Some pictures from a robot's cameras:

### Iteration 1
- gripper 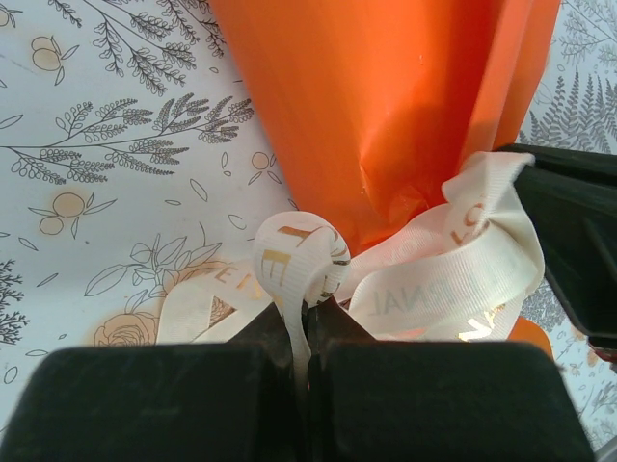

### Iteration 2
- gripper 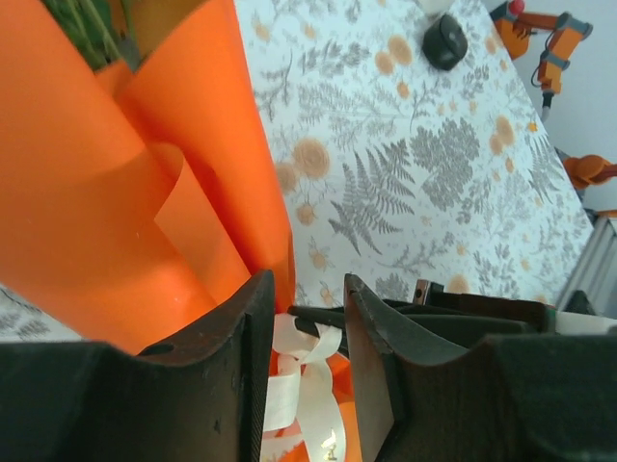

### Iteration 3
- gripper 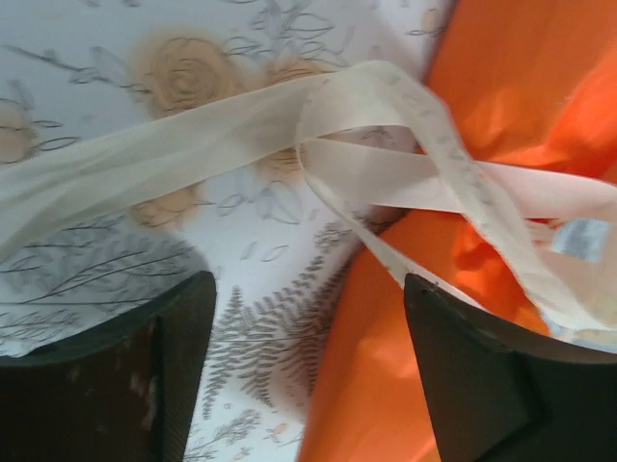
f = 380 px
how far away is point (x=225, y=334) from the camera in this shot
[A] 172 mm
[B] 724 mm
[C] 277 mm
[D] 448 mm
[A] 172 mm
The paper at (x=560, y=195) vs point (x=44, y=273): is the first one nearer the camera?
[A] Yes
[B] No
[B] No
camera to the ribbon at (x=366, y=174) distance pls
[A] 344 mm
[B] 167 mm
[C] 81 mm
[B] 167 mm
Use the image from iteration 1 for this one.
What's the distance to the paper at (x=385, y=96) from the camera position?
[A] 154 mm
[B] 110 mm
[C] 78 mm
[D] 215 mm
[A] 154 mm
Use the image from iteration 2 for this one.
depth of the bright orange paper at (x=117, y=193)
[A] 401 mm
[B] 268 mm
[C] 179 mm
[C] 179 mm
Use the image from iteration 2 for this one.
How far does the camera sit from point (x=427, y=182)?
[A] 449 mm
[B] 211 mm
[A] 449 mm
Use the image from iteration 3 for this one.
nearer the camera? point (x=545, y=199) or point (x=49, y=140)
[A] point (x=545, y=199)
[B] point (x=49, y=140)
[B] point (x=49, y=140)
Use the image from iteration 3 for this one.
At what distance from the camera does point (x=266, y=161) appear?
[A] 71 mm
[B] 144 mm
[B] 144 mm
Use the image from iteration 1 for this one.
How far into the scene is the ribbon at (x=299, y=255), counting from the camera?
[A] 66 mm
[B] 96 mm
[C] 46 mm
[B] 96 mm
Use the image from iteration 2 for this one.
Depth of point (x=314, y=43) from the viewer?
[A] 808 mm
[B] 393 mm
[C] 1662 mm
[B] 393 mm
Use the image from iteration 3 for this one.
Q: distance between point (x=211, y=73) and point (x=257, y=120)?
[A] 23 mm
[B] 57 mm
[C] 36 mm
[A] 23 mm
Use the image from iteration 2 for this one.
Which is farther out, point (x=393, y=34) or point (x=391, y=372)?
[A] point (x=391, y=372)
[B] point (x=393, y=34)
[B] point (x=393, y=34)
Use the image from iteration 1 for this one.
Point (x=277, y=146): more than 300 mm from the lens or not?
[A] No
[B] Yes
[A] No
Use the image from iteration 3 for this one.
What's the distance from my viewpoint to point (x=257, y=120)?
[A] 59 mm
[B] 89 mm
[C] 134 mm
[C] 134 mm
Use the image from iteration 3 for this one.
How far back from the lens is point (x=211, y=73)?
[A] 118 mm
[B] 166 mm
[A] 118 mm
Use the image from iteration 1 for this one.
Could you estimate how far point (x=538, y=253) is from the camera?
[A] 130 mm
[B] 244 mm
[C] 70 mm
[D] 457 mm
[A] 130 mm
